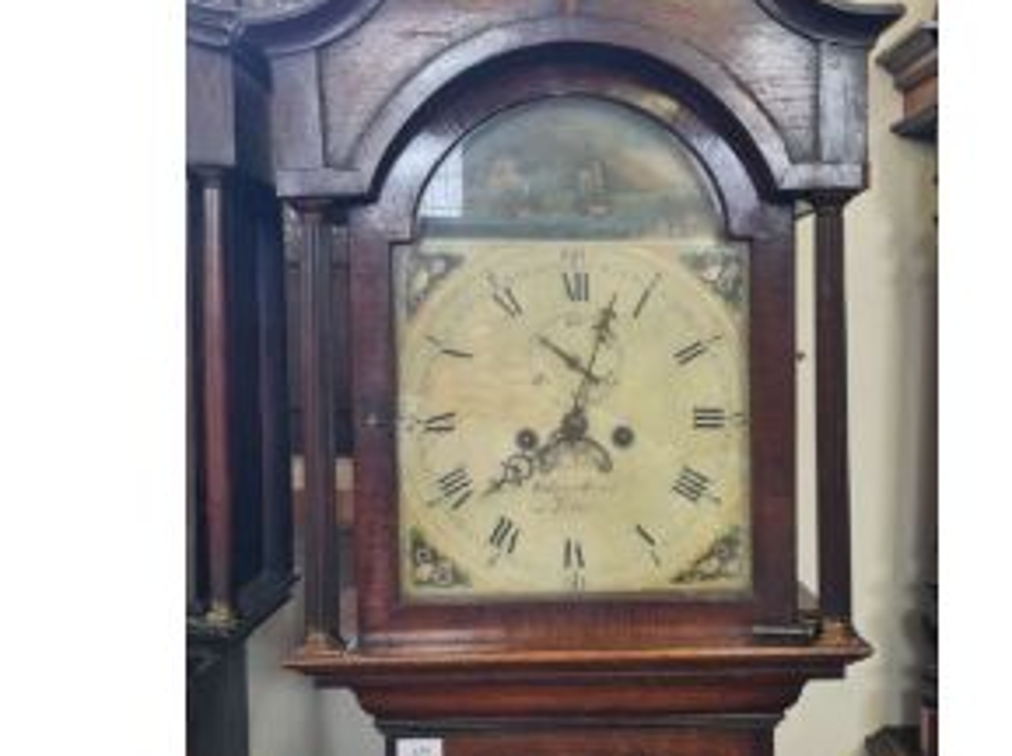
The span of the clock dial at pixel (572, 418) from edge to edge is 32.0 centimetres.
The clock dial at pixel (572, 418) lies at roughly 186.4 centimetres from the camera.
